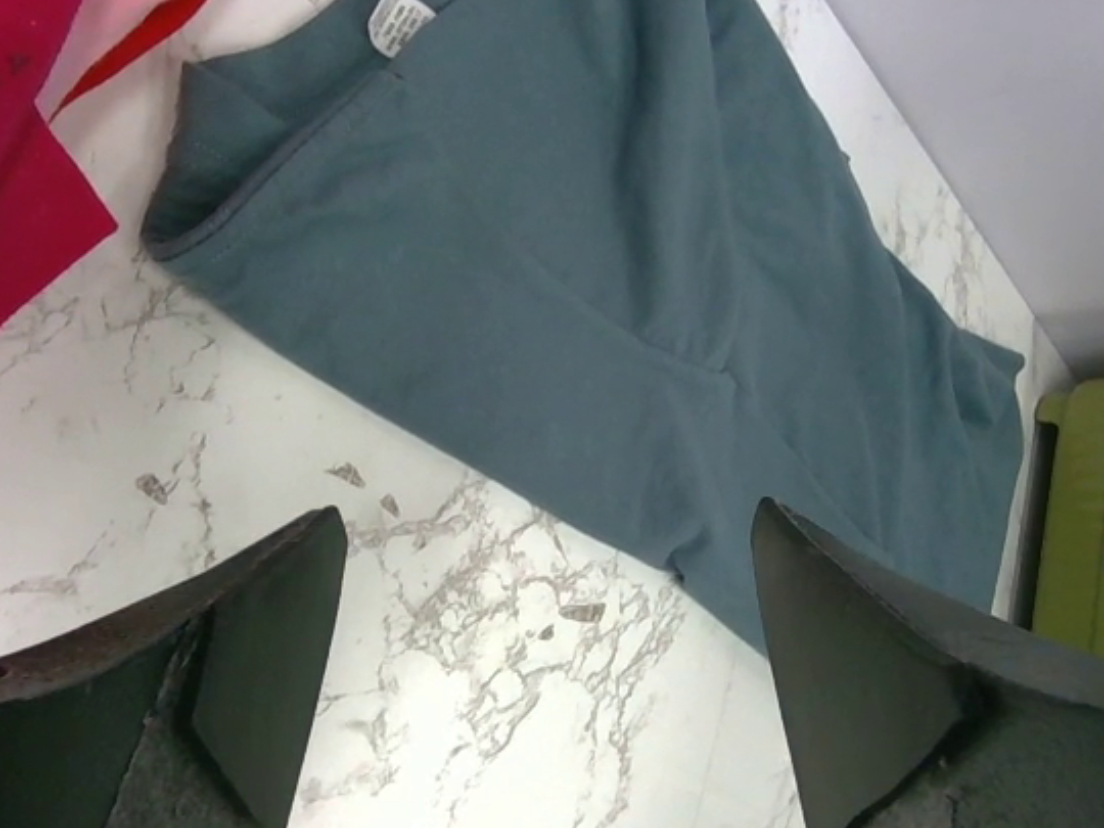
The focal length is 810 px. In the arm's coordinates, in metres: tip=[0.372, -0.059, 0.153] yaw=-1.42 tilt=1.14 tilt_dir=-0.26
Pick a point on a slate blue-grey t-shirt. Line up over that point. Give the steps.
Slate blue-grey t-shirt: pixel (567, 236)
Where the gripper would land: (259, 522)
Gap right in the picture ≈ 0.126 m
Gap up in the picture ≈ 0.121 m
Picture right, in the arm's axes = (cos(yaw), sin(yaw)) = (cos(-1.42), sin(-1.42)) = (0.150, -0.989)
Picture up, in the arm's axes = (-sin(yaw), cos(yaw)) = (0.989, 0.150)
Move = gap right * picture right + gap up * picture up = 0.126 * (0.150, -0.989) + 0.121 * (0.989, 0.150) = (0.139, -0.106) m
New position = tip + move = (0.372, -0.059) + (0.139, -0.106) = (0.511, -0.165) m
Distance to move = sqrt(0.139^2 + (-0.106)^2) = 0.175 m
Lined up before the move (within 0.02 m)? 0.175 >= 0.02, so no
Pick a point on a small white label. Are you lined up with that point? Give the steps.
Small white label: pixel (399, 17)
Where the gripper would land: (259, 522)
Gap right in the picture ≈ 0.040 m
Gap up in the picture ≈ 0.184 m
Picture right, in the arm's axes = (cos(yaw), sin(yaw)) = (cos(-1.42), sin(-1.42)) = (0.150, -0.989)
Picture up, in the arm's axes = (-sin(yaw), cos(yaw)) = (0.989, 0.150)
Move = gap right * picture right + gap up * picture up = 0.040 * (0.150, -0.989) + 0.184 * (0.989, 0.150) = (0.188, -0.012) m
New position = tip + move = (0.372, -0.059) + (0.188, -0.012) = (0.560, -0.071) m
Distance to move = sqrt(0.188^2 + (-0.012)^2) = 0.188 m
Lined up (within 0.02 m)? 0.188 >= 0.02, so no
